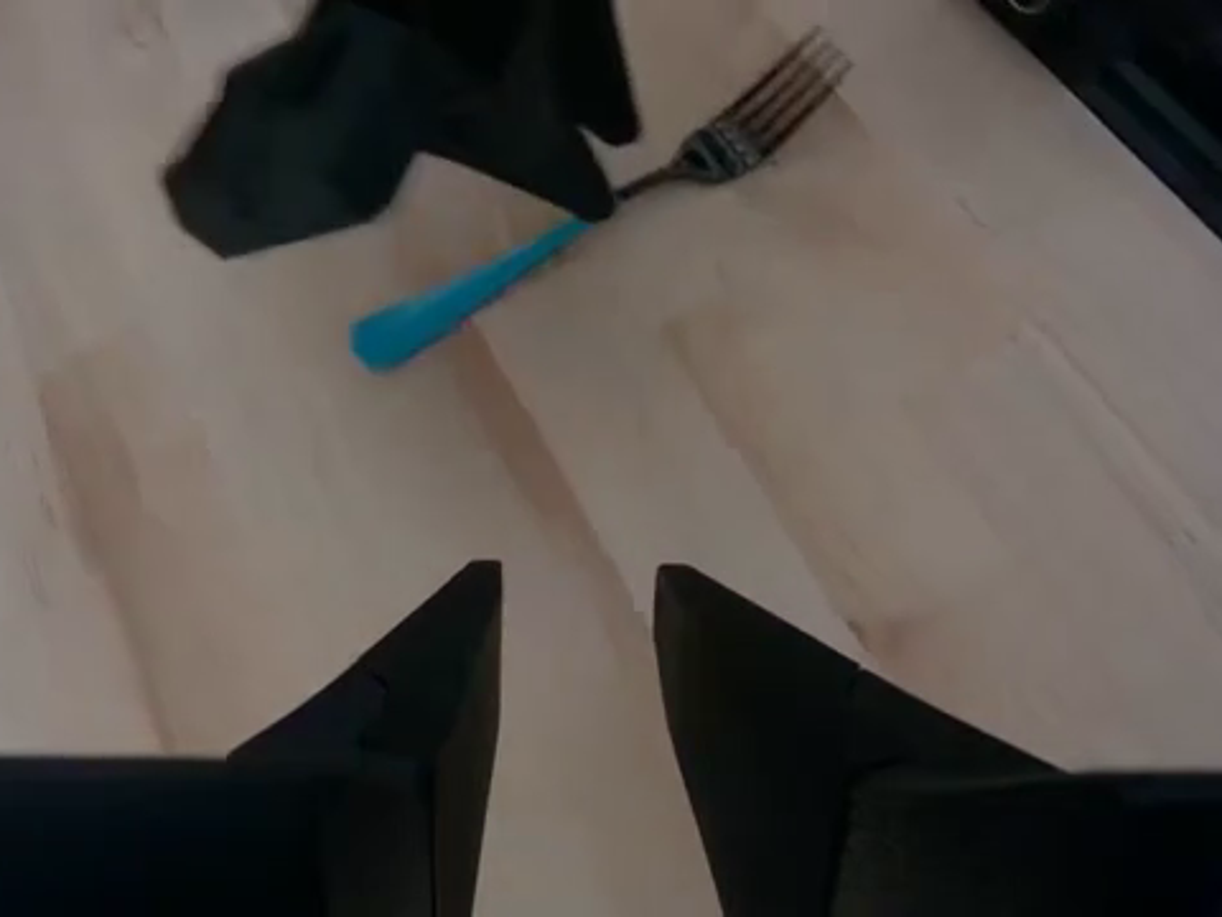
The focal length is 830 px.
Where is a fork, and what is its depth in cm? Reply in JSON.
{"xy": [724, 151], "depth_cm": 26.2}
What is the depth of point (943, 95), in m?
0.262
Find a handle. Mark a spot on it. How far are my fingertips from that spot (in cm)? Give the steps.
Where the fingertips would meet: at (593, 610), depth ≈ 11.0 cm
Handle: at (400, 329), depth ≈ 26.2 cm
Ahead = object depth − fingertip depth = 26.2 − 11.0 = 15.2 cm
Right of the fingertips ≈ -4.7 cm
Down from the fingertips ≈ -6.2 cm
Straight-line distance = √(ahead² + right² + down²) = √(15.2² + (-4.7)² + (-6.2)²) = 17.1 cm
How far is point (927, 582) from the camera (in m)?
0.219
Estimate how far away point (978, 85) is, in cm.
26.1
